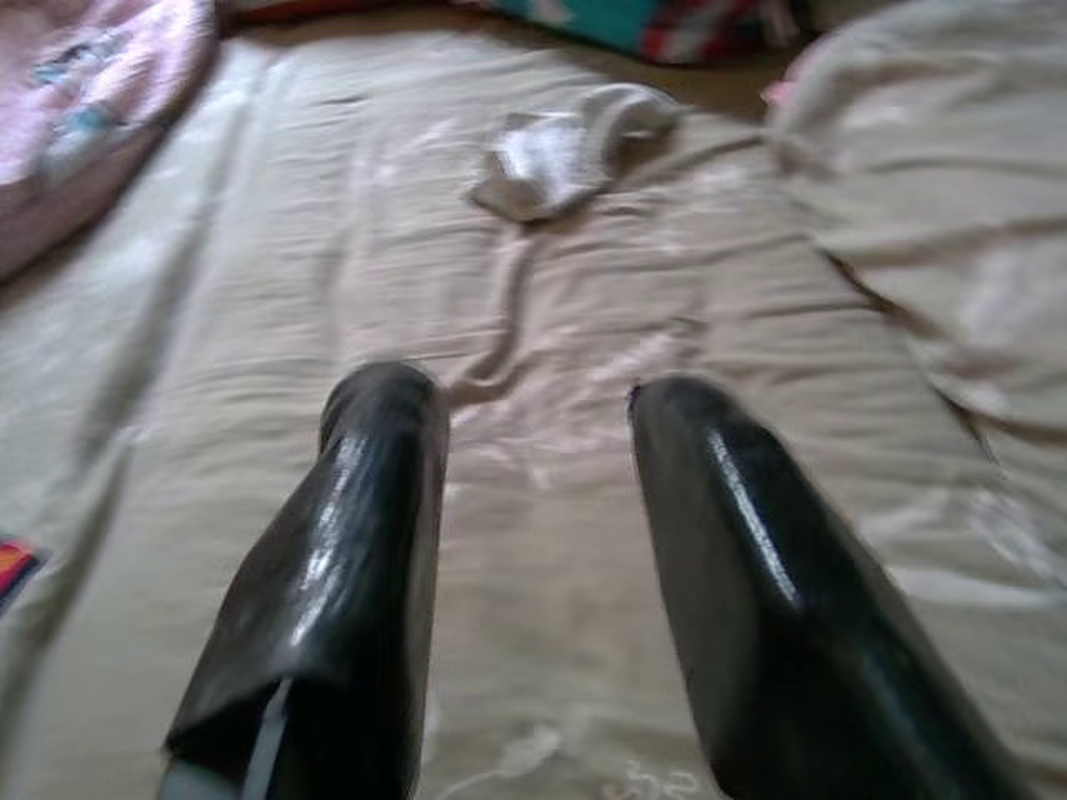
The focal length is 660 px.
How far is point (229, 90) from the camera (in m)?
0.72
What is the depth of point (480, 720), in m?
0.27
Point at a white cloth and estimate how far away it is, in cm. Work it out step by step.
Pixel: (567, 150)
Edge pixels: (490, 211), (633, 83)
Apparent span = √((633 - 490)² + (211 - 83)²) = 192 px
Physical span ≈ 15.7 cm
Distance from the camera = focal length × physical span / apparent span = 660 × 15.7 / 192 = 54.0 cm
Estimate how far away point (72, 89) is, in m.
0.70
